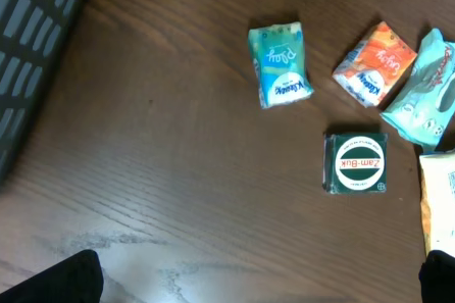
what's the forward distance to the dark-green box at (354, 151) from the fingertips along the approach axis
1. 40.1 centimetres
2. 116.1 centimetres
3. 68.3 centimetres
4. 23.6 centimetres

4.

Which direction and how far sideways to align the fingertips with the dark-green box?
1. left 9.8 centimetres
2. right 9.8 centimetres

2.

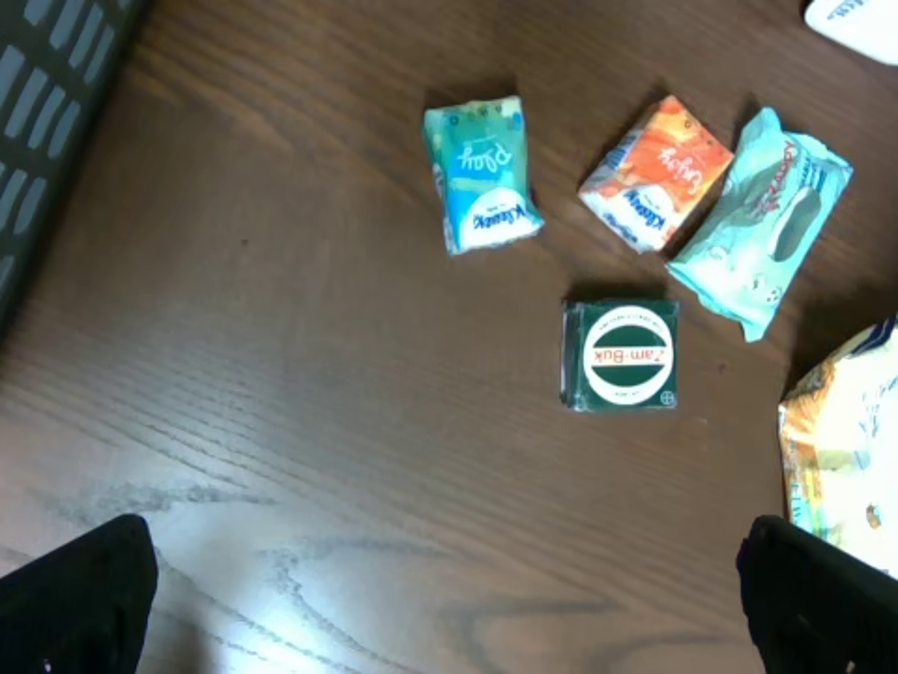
what's the forward distance to the dark-green box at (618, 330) from the fingertips along the approach axis
1. 23.6 centimetres
2. 39.2 centimetres
3. 14.2 centimetres

1.

Which direction and how far sideways to align the fingertips with the dark-green box?
1. left 9.8 centimetres
2. right 9.8 centimetres

2.

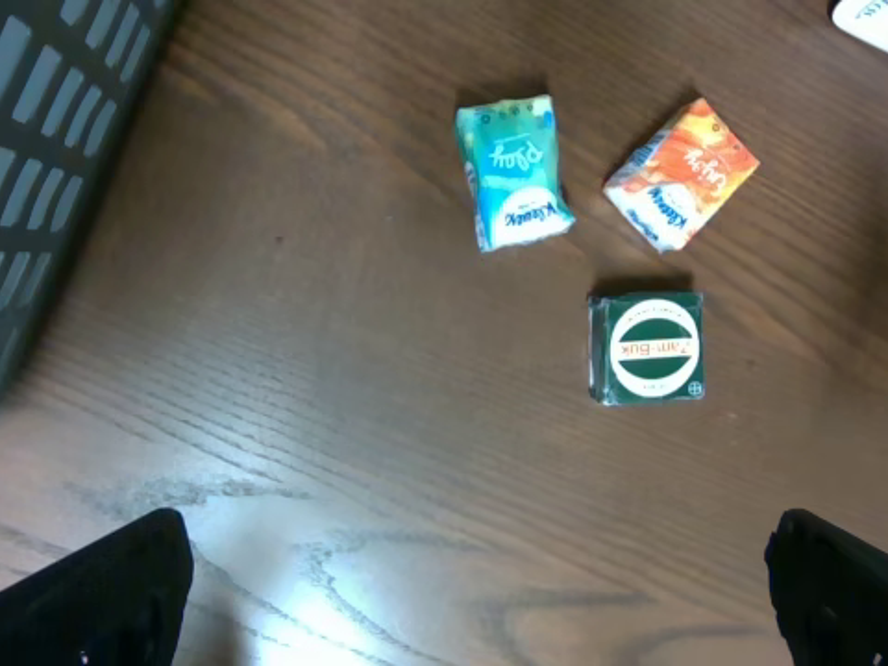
what's the forward distance to the dark-green box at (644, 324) from the fingertips along the approach axis
1. 14.2 centimetres
2. 23.8 centimetres

2.

Which direction and how far sideways to align the fingertips with the dark-green box?
1. left 9.6 centimetres
2. right 9.6 centimetres

2.

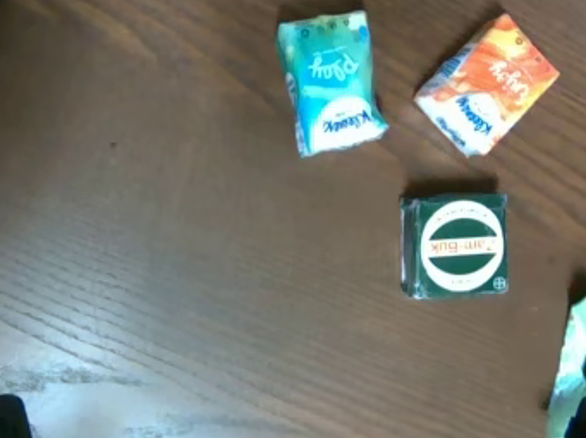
what's the forward distance to the dark-green box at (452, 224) from the fingertips along the approach axis
1. 9.4 centimetres
2. 14.9 centimetres
3. 23.8 centimetres
4. 37.8 centimetres

3.

Which direction and how far sideways to align the fingertips with the dark-green box?
1. left 9.6 centimetres
2. right 9.6 centimetres

2.

